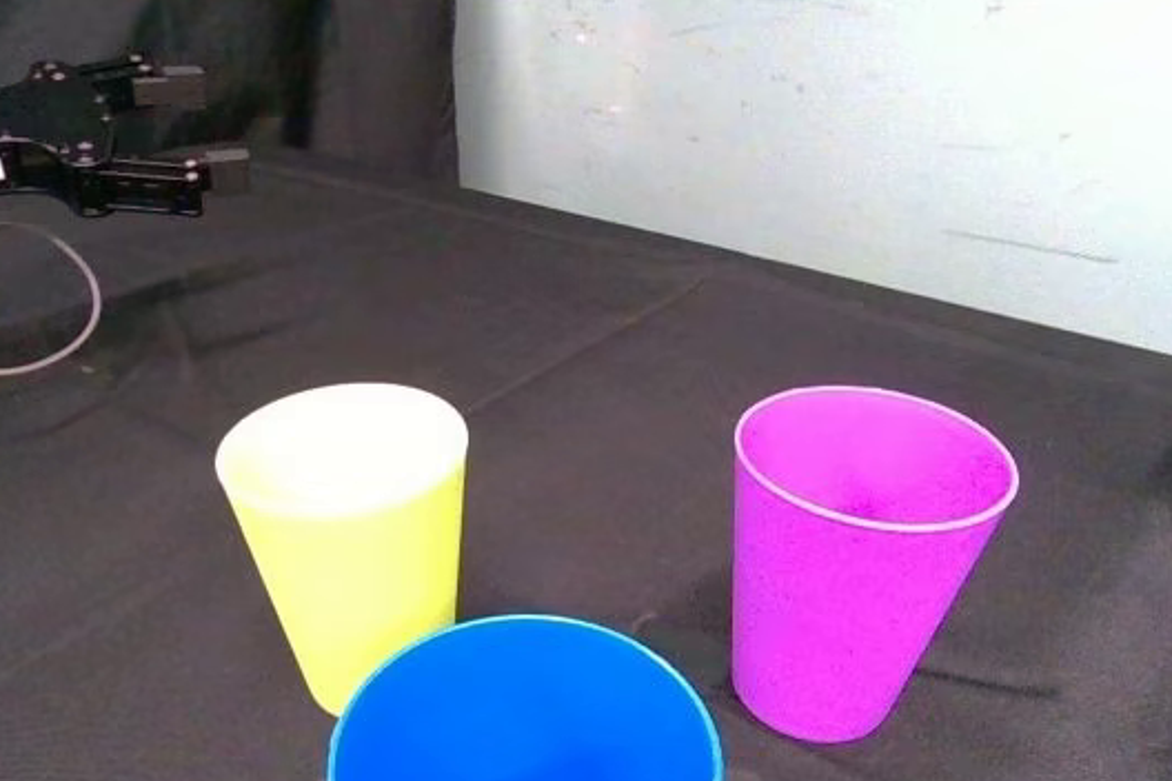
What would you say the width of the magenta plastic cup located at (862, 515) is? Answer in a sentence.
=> A grasp on the magenta plastic cup located at (862, 515) requires a jaw opening of about 5.3 centimetres.
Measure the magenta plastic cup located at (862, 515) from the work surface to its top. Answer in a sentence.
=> The magenta plastic cup located at (862, 515) rises 8.3 centimetres from the work surface.
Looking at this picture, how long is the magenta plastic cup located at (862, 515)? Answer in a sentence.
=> The estimate for the length of the magenta plastic cup located at (862, 515) is 9.2 centimetres.
